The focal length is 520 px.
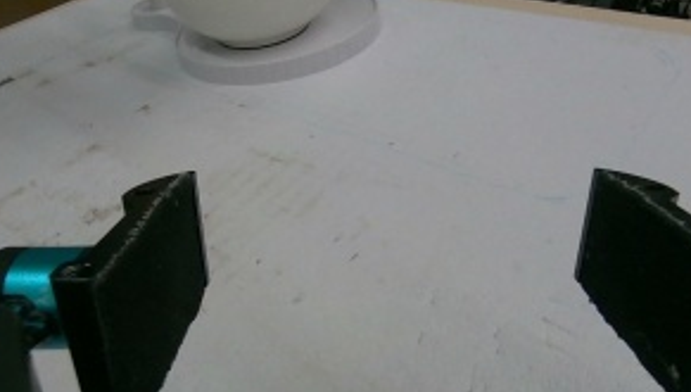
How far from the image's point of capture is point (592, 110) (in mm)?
293

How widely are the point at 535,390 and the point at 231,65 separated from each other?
0.977ft

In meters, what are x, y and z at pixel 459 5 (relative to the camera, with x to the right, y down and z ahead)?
(0.095, -0.157, 0.438)

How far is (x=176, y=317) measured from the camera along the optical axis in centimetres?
9.7

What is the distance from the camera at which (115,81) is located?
0.41m

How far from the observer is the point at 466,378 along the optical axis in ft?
0.57

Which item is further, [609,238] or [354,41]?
[354,41]

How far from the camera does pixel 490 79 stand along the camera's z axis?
335mm

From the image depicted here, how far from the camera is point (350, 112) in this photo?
0.33 metres

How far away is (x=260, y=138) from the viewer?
31.6cm

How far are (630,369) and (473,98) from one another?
0.19 metres

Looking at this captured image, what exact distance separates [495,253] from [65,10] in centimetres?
56.2

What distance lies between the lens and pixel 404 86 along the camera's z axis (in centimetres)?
34.3

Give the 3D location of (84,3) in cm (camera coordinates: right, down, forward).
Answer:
(-29.0, -21.3, 58.8)

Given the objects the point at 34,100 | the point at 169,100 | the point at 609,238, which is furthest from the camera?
the point at 34,100

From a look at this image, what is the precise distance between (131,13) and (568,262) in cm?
46.0

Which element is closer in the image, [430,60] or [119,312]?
[119,312]

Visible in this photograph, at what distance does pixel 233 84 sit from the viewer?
0.38 metres

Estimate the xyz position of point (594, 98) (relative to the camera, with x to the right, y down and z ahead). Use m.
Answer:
(0.145, -0.056, 0.301)

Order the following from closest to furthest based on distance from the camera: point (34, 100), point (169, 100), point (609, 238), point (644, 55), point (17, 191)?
point (609, 238)
point (17, 191)
point (644, 55)
point (169, 100)
point (34, 100)

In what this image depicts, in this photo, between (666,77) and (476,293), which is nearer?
(476,293)

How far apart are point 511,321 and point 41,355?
7.44 inches

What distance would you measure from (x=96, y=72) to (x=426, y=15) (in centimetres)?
27.5
